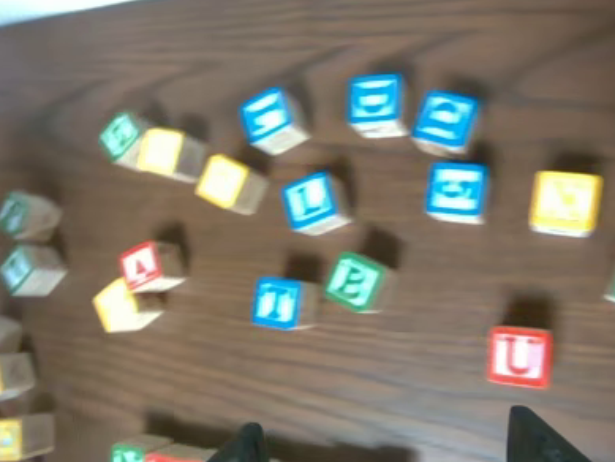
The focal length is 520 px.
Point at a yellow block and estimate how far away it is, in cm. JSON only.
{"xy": [568, 192], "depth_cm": 27.7}
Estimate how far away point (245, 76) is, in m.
0.386
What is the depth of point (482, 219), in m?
0.315
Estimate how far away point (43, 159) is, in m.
0.448
